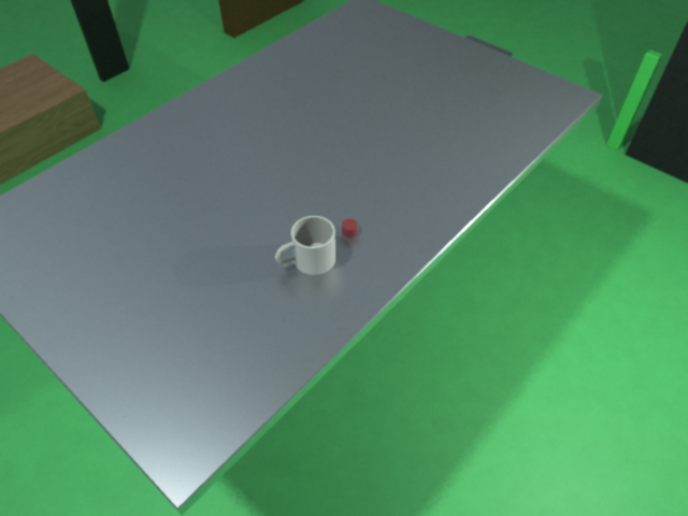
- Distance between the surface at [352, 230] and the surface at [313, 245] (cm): 8
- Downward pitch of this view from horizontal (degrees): 50
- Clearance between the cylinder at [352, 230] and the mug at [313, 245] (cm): 4
